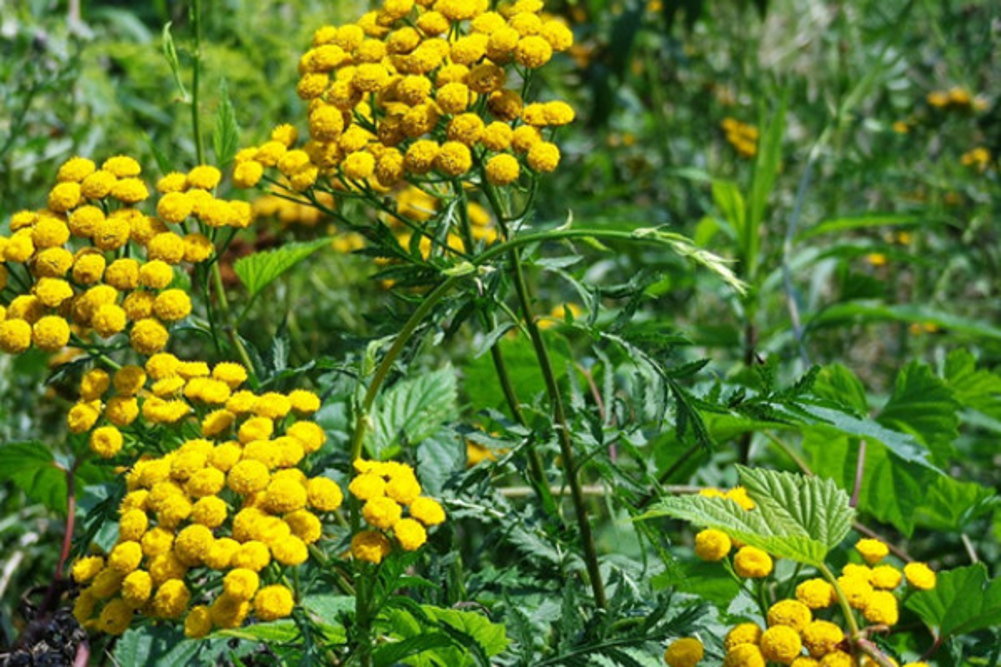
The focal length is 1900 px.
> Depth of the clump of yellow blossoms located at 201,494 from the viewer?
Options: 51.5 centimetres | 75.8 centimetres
51.5 centimetres
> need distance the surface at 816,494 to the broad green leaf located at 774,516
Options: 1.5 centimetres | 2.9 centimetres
1.5 centimetres
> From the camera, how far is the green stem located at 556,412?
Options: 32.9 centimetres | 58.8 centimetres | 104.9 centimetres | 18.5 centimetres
58.8 centimetres
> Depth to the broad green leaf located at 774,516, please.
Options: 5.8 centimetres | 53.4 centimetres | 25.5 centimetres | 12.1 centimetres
53.4 centimetres
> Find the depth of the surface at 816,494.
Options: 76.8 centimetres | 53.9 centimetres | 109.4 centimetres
53.9 centimetres
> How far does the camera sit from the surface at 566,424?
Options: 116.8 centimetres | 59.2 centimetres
59.2 centimetres
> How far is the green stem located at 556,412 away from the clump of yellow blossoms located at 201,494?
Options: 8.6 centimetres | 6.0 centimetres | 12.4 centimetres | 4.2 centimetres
12.4 centimetres
